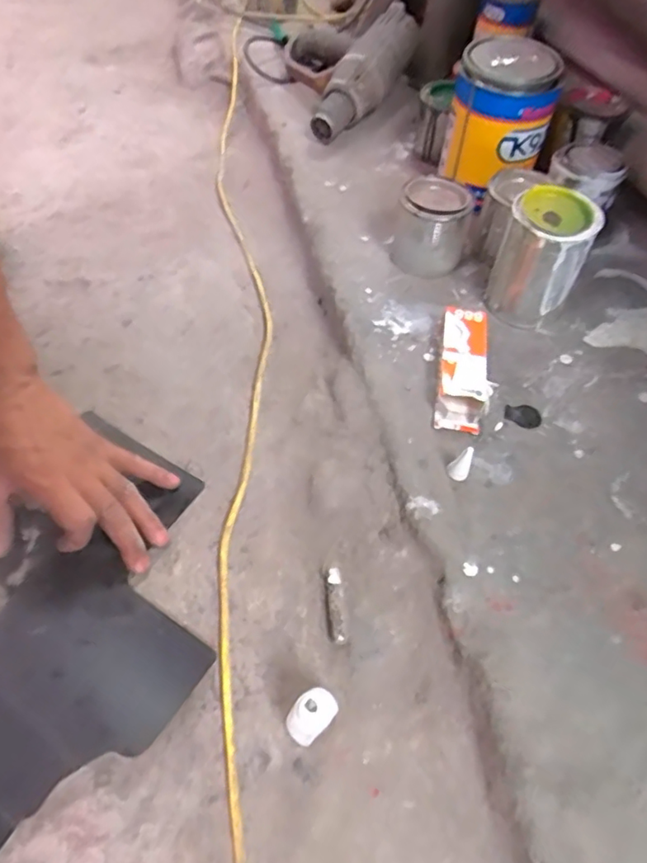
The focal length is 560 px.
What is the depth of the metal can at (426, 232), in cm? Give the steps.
Edges: (442, 177), (420, 277)
True size ≈ 10.4 cm
Size in the image = sqrt((442 - 420)^2 + (277 - 177)^2) = 102 px
Depth = focal length * true size / size in the image = 560 * 10.4 / 102 = 57.1 cm
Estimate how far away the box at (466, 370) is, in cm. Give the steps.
Edges: (472, 310), (460, 432)
True size ≈ 10.7 cm
Size in the image = sqrt((472 - 460)^2 + (432 - 310)^2) = 123 px
Depth = focal length * true size / size in the image = 560 * 10.7 / 123 = 48.7 cm
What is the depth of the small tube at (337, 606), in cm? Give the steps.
Edges: (333, 566), (339, 645)
True size ≈ 5.9 cm
Size in the image = sqrt((339 - 333)^2 + (645 - 566)^2) = 79 px
Depth = focal length * true size / size in the image = 560 * 5.9 / 79 = 41.8 cm
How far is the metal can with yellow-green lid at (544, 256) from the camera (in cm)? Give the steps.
Edges: (571, 189), (504, 322)
True size ≈ 13.7 cm
Size in the image = sqrt((571 - 504)^2 + (322 - 189)^2) = 149 px
Depth = focal length * true size / size in the image = 560 * 13.7 / 149 = 51.5 cm
